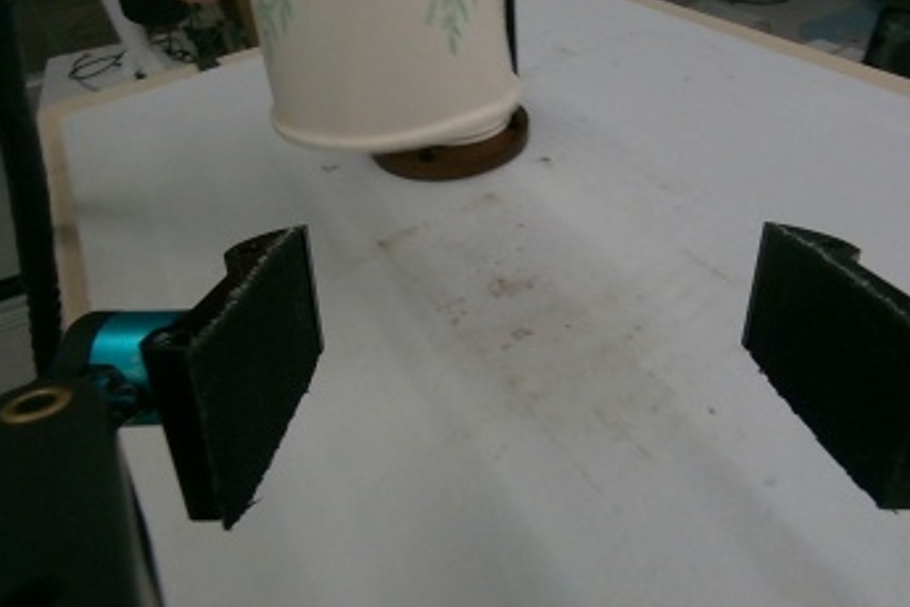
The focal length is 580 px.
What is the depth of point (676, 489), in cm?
19.7
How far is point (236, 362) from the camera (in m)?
0.079
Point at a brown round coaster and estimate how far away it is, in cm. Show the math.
Location: (444, 162)
Opposite edges: (398, 175), (526, 131)
Span in the image = sqrt((526 - 398)^2 + (175 - 131)^2) = 135 px
Physical span ≈ 8.6 cm
Depth = focal length * physical span / span in the image = 580 * 8.6 / 135 = 36.9 cm
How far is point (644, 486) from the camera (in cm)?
19.8
